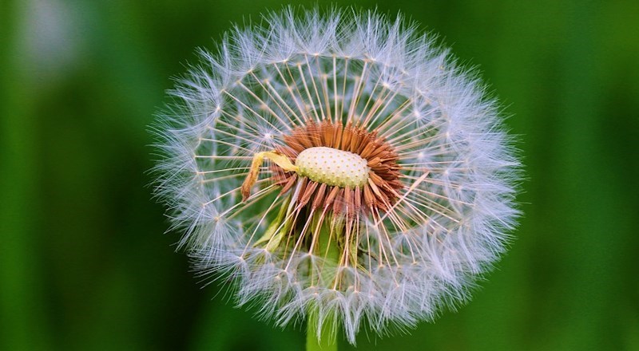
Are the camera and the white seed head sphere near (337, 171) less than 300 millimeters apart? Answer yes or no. yes
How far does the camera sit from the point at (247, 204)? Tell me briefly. About 109 millimeters from the camera.
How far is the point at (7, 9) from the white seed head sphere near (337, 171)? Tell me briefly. It's about 59 millimeters.
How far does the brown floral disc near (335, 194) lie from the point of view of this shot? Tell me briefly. Somewhere near 101 millimeters.
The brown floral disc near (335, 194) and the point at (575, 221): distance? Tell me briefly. Around 51 millimeters, point to point.
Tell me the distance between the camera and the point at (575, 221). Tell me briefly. Close to 135 millimeters.
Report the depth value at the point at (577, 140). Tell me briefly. About 134 millimeters.
